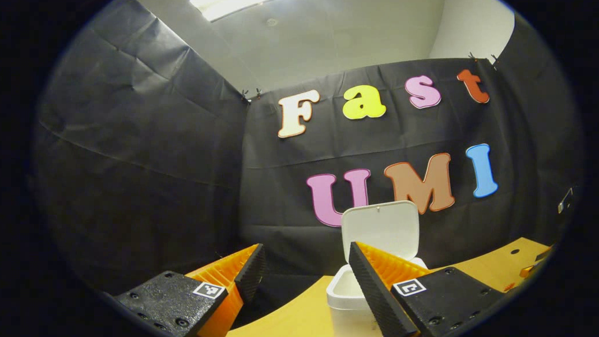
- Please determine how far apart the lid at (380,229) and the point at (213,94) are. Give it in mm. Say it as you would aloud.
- nine hundred nineteen millimetres
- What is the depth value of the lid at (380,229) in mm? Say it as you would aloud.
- three hundred fifty-nine millimetres
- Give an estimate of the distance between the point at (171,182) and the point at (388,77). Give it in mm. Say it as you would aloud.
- one thousand one hundred forty-two millimetres
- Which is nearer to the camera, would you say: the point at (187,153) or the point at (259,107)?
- the point at (187,153)
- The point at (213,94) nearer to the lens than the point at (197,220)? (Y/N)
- N
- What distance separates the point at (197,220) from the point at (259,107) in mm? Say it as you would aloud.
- eight hundred twenty-nine millimetres
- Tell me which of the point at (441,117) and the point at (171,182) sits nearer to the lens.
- the point at (171,182)
